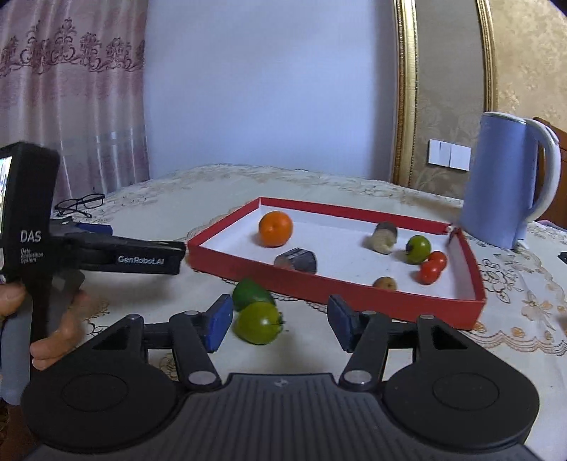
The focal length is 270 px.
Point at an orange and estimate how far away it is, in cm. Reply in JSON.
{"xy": [276, 226], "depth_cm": 33.5}
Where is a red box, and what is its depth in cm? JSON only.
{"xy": [213, 251], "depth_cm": 27.3}
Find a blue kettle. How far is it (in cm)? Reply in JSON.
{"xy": [499, 207], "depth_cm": 34.0}
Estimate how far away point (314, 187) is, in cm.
63.5
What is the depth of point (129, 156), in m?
1.228
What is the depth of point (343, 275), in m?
0.293
